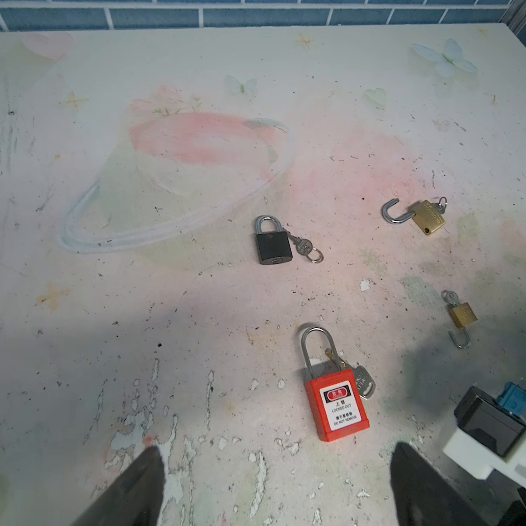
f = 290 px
To bring the red padlock located at (x=337, y=408) and the gripper together by moving only the gripper, which way should it go in the camera view: right or left? Answer: right
If a tool sits on the right side of the red padlock located at (x=337, y=408) in the camera's view and pushes it sideways, will the red padlock located at (x=337, y=408) move away from the gripper? Answer: no
